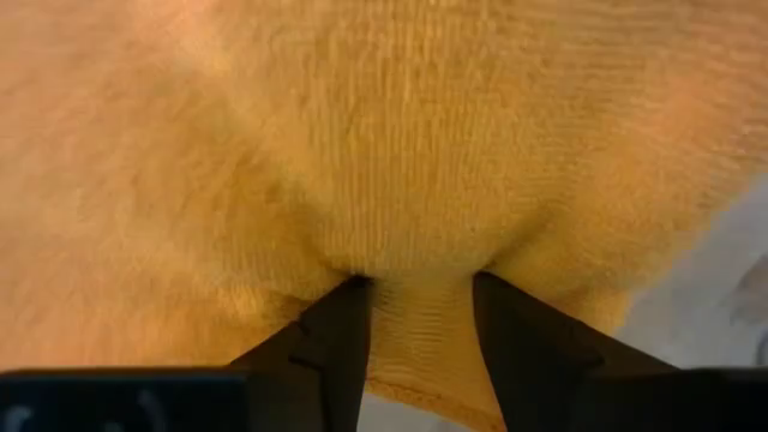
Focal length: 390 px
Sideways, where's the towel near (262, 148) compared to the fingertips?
4.1 centimetres to the left.

